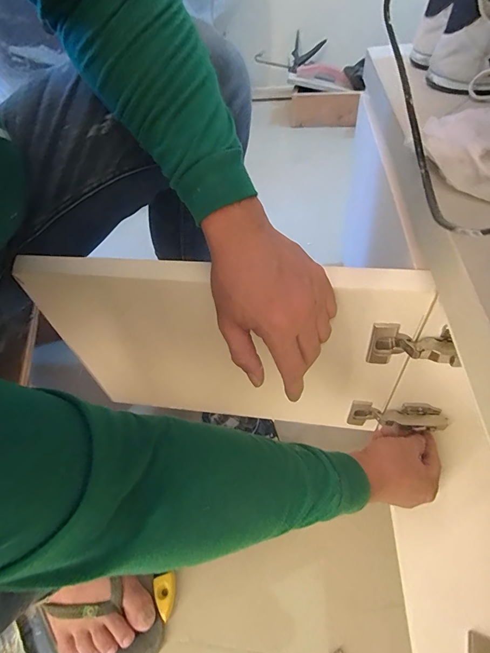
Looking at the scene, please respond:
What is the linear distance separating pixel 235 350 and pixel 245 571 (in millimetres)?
359

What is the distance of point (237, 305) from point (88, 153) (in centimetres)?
23.5

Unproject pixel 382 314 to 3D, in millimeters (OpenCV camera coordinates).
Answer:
(129, -11, 335)

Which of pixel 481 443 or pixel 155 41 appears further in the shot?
pixel 481 443

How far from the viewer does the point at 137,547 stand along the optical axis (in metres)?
0.209

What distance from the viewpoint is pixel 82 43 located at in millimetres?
279

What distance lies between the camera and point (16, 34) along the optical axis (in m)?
0.641

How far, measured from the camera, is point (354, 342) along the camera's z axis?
0.368 meters

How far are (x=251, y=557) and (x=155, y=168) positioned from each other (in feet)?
1.686

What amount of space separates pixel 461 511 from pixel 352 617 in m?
0.189

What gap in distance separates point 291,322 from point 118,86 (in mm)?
235

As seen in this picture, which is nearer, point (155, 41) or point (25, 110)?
point (155, 41)

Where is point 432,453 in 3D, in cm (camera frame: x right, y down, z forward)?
(23.1, 15.6, 44.1)

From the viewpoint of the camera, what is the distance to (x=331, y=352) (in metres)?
0.382

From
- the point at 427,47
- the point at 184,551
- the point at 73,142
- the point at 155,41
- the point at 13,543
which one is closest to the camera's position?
the point at 13,543

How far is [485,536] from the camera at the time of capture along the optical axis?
0.427 m

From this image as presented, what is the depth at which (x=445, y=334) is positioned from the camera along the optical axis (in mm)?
348

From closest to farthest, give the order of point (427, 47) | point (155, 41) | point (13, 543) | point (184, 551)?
point (13, 543)
point (184, 551)
point (155, 41)
point (427, 47)

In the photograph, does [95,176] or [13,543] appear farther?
[95,176]

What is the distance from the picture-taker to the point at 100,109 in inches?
13.75

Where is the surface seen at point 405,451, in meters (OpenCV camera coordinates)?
(0.178, 0.139, 0.397)

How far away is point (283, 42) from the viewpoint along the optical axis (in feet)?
4.658

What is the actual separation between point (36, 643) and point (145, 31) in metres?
0.662
